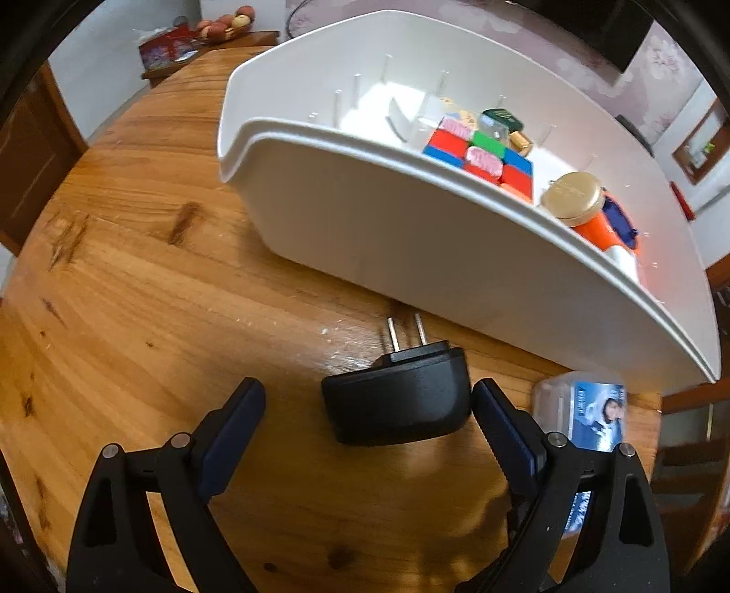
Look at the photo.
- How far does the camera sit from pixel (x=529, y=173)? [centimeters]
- ~10.9 cm
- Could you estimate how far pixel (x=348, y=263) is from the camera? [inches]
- ~4.4 in
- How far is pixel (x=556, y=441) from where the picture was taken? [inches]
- ~2.5 in
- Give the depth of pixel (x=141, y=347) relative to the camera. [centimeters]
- ~10.9 cm
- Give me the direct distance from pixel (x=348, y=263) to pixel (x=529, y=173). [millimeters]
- ~99 mm
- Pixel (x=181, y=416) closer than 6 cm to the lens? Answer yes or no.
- No
